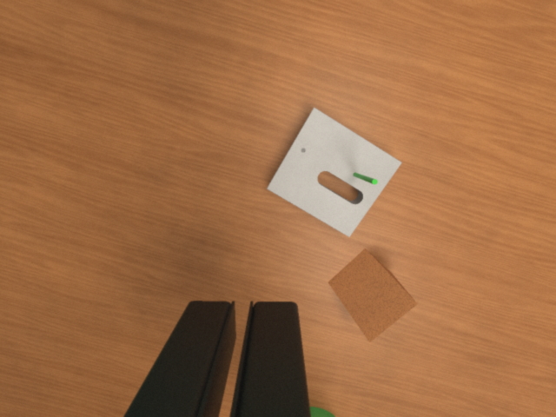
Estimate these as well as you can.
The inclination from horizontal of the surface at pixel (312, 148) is 0°.
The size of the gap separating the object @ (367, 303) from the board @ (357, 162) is 30 mm.
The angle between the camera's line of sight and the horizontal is 76°.
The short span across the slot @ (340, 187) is 15 mm.
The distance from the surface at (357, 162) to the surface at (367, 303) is 145 mm.
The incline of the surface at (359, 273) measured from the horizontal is 53°.
